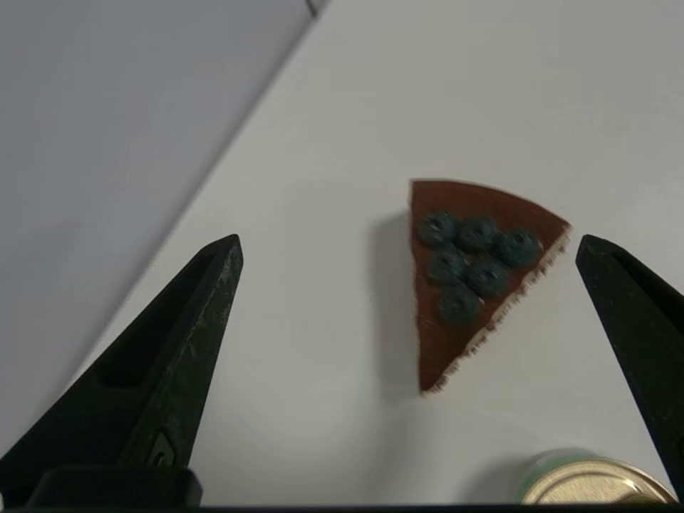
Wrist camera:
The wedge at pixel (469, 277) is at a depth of 184 mm.
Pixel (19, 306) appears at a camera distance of 239 mm.
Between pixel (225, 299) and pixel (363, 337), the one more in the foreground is pixel (225, 299).
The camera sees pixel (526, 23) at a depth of 253 mm.
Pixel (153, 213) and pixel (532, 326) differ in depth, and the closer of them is pixel (532, 326).
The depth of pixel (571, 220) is 224 mm.
